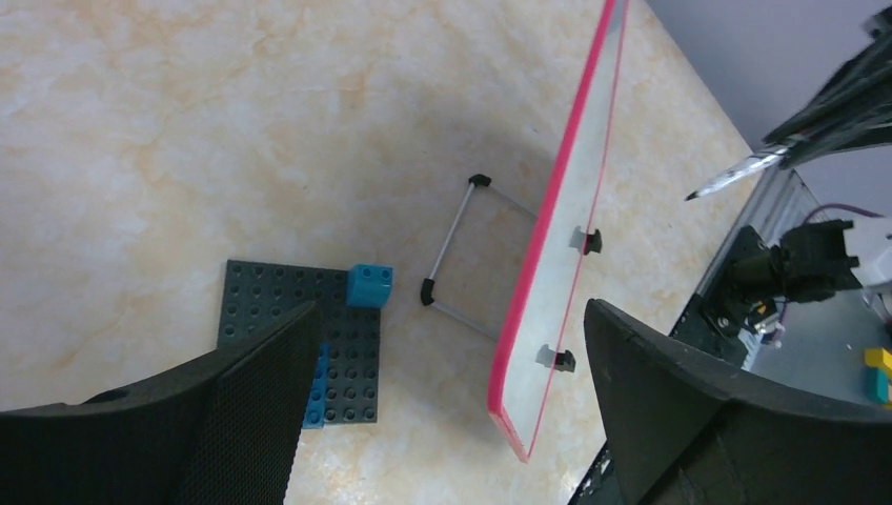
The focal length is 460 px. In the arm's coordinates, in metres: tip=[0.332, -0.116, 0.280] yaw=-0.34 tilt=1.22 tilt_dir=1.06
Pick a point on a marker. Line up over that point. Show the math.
Marker: at (766, 157)
Going straight down, the gripper lands at: (327, 364)
Gap right in the image ≈ 0.189 m
Gap up in the image ≈ 0.099 m
Image right, in the arm's axes = (cos(yaw), sin(yaw)) = (cos(-0.34), sin(-0.34)) = (0.943, -0.333)
Image up, in the arm's axes = (-sin(yaw), cos(yaw)) = (0.333, 0.943)
Move = gap right · image right + gap up · image up = 0.189 · (0.943, -0.333) + 0.099 · (0.333, 0.943) = (0.211, 0.030) m
Target = tip + move = (0.332, -0.116) + (0.211, 0.030) = (0.543, -0.086) m
Distance to move = √(0.211² + 0.030²) = 0.213 m
Lined up to begin with (within 0.02 m)? 0.213 ≥ 0.02, so no
